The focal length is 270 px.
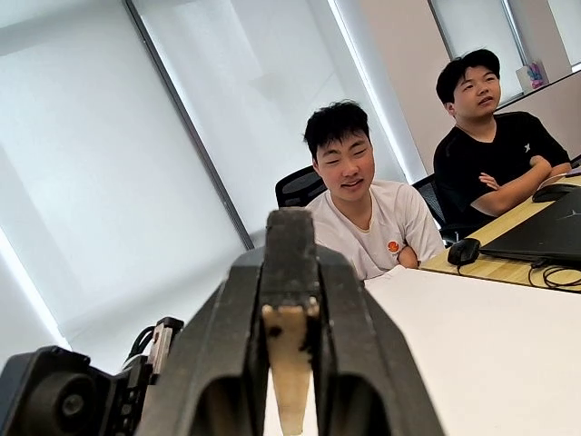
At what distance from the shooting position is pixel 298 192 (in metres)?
1.282

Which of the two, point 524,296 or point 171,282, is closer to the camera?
point 524,296

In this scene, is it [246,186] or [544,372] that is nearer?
[544,372]

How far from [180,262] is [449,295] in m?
1.254

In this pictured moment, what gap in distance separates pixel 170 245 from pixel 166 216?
15.0 centimetres

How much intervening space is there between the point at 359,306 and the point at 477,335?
1.485ft

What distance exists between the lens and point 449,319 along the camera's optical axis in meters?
0.470

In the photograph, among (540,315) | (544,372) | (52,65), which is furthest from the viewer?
(52,65)

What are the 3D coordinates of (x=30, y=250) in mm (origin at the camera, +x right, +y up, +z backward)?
(-1172, -71, -1237)

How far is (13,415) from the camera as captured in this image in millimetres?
139

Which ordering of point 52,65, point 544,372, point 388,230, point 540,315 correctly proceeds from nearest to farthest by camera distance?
point 544,372 → point 540,315 → point 388,230 → point 52,65

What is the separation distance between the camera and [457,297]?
516 mm

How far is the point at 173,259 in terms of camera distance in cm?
141.9

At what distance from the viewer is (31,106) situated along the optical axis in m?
1.210

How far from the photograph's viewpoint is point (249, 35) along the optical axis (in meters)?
1.524

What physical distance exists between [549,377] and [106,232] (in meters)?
1.564

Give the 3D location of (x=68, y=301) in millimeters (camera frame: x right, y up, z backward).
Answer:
(-1034, -310, -1286)

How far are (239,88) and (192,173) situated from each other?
21.30 inches

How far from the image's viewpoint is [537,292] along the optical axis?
0.431m

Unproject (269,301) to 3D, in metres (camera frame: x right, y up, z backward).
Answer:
(-0.005, -0.016, -0.065)

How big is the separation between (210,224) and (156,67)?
0.816 metres

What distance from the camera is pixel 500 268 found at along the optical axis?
1.819 ft

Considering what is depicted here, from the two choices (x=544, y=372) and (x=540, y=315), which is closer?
(x=544, y=372)
